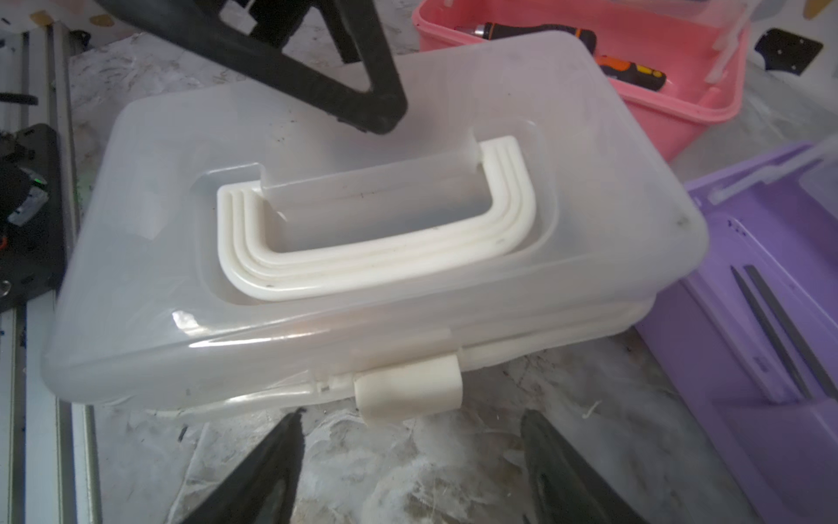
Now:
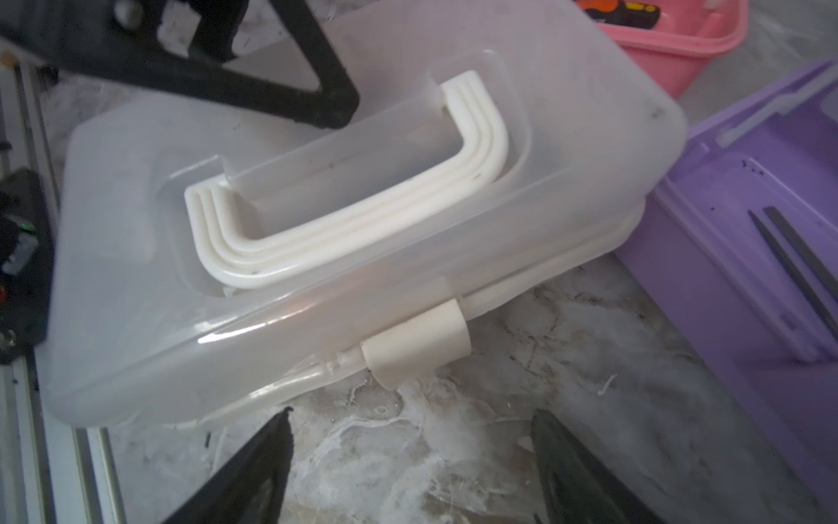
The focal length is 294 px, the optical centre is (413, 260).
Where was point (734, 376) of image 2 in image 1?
[709, 414]
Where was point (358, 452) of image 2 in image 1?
[347, 446]
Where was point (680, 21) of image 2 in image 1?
[683, 89]
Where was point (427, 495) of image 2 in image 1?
[410, 497]
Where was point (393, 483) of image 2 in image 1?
[378, 480]
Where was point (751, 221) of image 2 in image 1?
[732, 276]
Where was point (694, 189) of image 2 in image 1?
hidden
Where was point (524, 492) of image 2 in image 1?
[505, 504]
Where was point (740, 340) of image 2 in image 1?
[716, 379]
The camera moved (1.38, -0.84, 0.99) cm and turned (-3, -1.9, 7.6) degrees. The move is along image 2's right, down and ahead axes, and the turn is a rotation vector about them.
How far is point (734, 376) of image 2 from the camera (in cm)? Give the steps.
In image 1: (709, 414)
Lens distortion: small, but non-square pixels can throw off triangulation
Estimated depth ~ 16.9 cm
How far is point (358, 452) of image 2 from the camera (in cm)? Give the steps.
In image 1: (347, 446)
Lens distortion: small, but non-square pixels can throw off triangulation
Estimated depth ~ 19.6 cm
